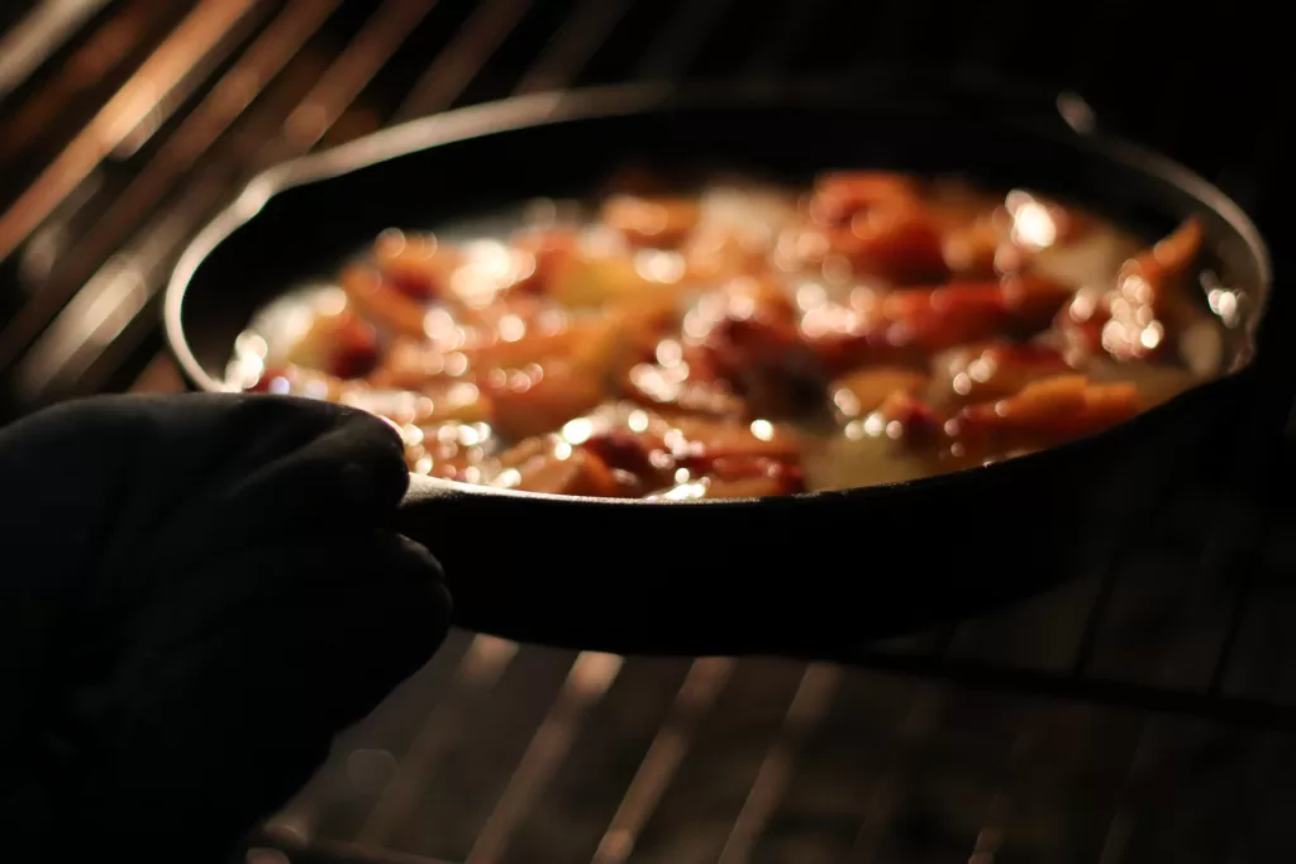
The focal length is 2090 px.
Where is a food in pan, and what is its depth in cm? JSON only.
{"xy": [749, 334], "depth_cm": 51.0}
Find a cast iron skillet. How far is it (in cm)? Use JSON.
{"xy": [734, 544], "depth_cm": 40.3}
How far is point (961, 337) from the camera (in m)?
0.518
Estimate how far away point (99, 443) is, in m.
0.371
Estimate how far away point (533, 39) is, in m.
0.731
